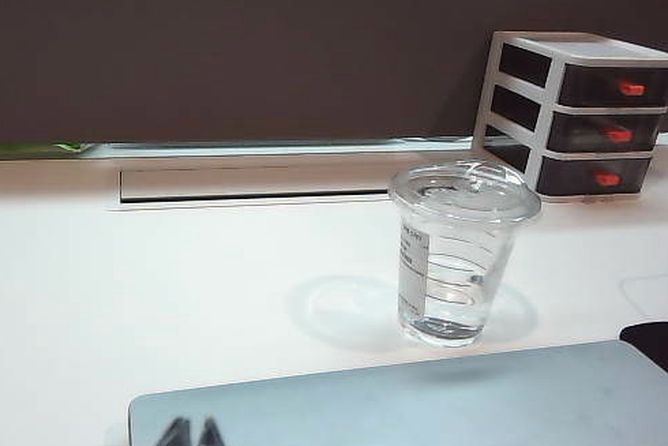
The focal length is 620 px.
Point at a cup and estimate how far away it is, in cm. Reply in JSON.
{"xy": [461, 255], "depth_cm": 39.1}
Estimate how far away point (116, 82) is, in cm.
69.5
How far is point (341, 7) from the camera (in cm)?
70.5
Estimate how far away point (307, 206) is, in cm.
63.1
